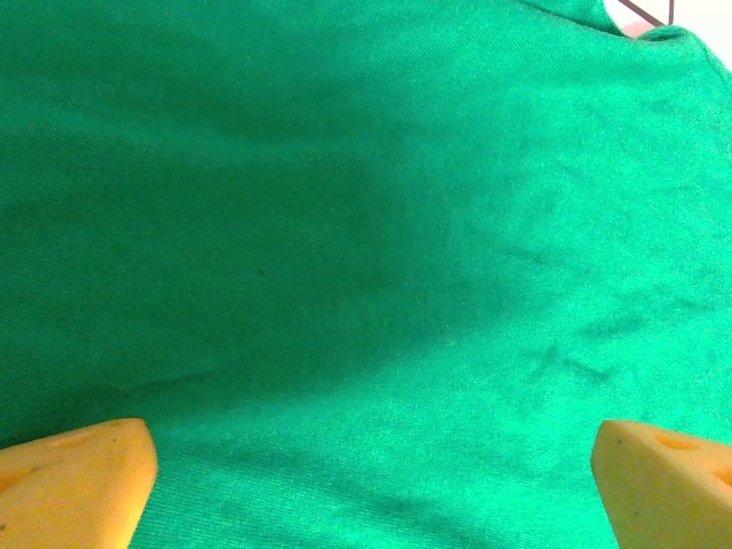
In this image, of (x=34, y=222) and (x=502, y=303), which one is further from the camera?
(x=502, y=303)

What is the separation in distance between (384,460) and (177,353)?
0.197ft

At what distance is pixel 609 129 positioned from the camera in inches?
6.83

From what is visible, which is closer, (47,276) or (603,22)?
(47,276)

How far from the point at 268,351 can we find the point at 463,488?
70 mm

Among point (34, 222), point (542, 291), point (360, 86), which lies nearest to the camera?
point (34, 222)

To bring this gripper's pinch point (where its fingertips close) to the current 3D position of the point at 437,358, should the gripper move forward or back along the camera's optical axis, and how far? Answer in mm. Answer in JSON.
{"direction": "forward", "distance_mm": 37}

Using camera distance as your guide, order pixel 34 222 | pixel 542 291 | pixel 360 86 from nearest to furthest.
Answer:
pixel 34 222 < pixel 360 86 < pixel 542 291

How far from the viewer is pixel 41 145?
3.52 inches

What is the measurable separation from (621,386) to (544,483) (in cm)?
5.1

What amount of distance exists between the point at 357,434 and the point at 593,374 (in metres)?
0.092

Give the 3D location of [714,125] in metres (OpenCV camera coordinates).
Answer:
(0.157, -0.068, 0.201)

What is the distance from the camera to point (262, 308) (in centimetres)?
11.0

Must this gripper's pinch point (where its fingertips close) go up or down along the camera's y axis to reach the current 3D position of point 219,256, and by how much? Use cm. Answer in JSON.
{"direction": "up", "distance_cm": 3.9}

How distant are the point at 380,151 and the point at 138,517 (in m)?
0.104

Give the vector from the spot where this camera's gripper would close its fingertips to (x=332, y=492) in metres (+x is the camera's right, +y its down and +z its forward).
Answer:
(-0.009, 0.019, 0.019)

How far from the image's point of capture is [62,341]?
0.091 metres

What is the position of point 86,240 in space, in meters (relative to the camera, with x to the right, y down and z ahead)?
(-0.058, -0.008, 0.093)

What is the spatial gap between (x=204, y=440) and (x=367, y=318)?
0.049 metres

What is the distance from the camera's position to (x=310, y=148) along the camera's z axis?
117 mm

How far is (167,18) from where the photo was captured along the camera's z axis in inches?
3.99

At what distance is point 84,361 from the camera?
0.092 m

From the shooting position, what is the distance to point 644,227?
0.587 ft

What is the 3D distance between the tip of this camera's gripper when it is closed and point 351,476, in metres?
0.028

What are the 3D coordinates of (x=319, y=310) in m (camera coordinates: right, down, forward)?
(-0.011, 0.008, 0.115)

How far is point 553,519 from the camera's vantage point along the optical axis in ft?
0.474

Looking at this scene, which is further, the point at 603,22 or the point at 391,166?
the point at 603,22
